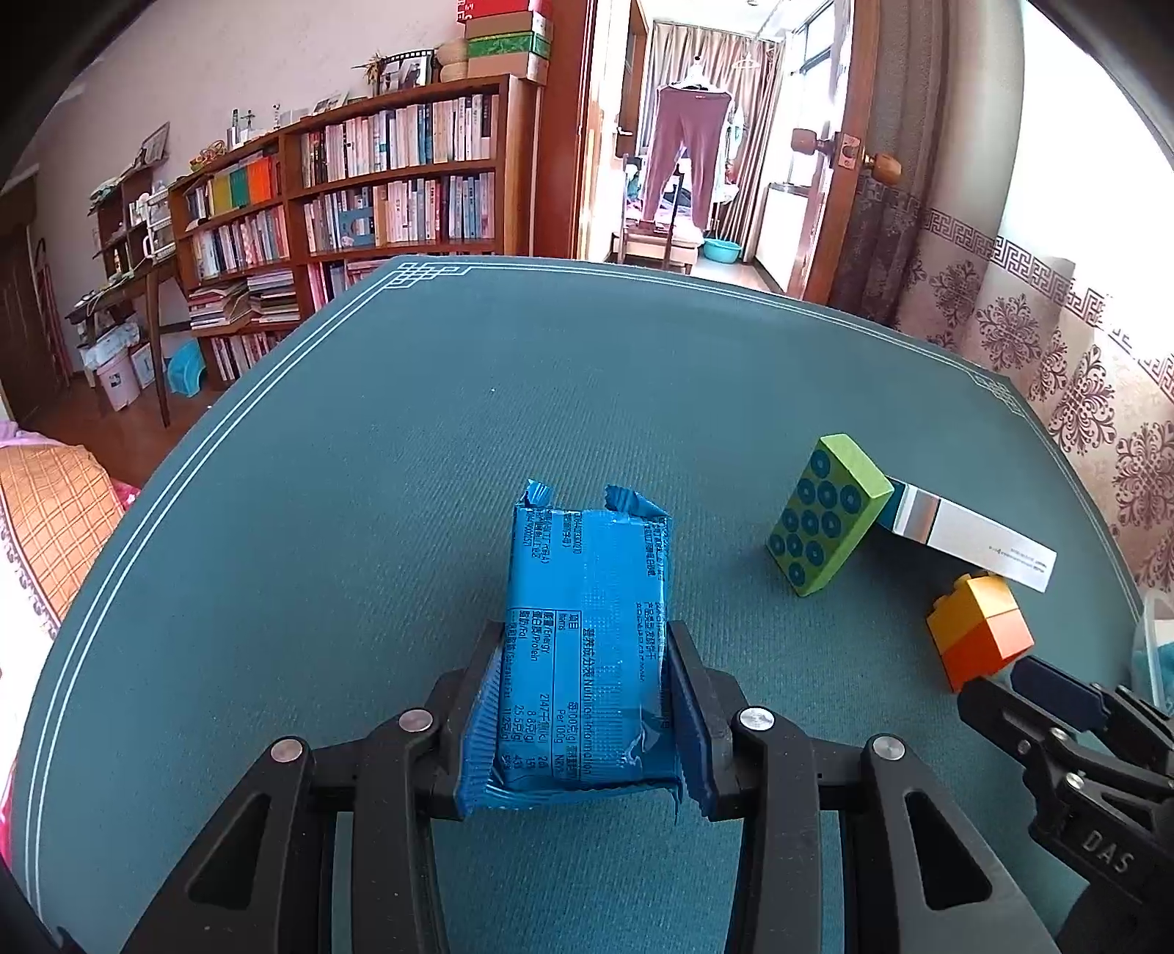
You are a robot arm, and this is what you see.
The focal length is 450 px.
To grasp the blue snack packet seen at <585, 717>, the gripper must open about 1.5 inches.
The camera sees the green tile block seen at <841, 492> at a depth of 5.2 inches.
